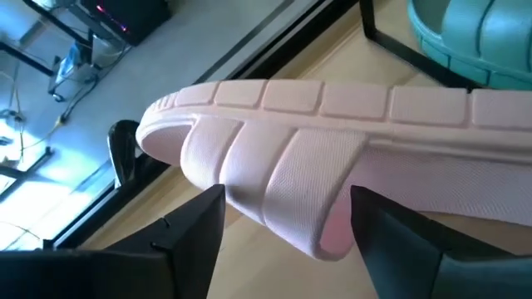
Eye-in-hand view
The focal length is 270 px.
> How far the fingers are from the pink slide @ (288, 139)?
Approximately 0.025 meters.
